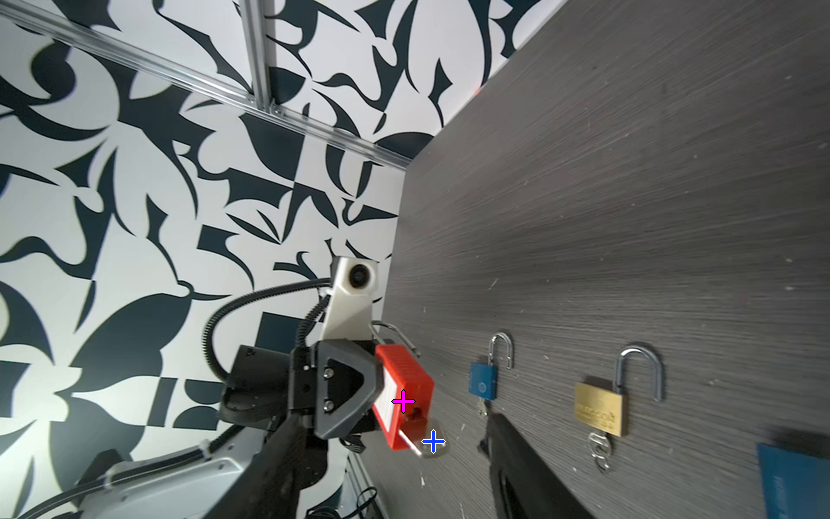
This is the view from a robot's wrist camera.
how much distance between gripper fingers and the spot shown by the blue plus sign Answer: 6.7 cm
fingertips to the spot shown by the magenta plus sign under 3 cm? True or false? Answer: False
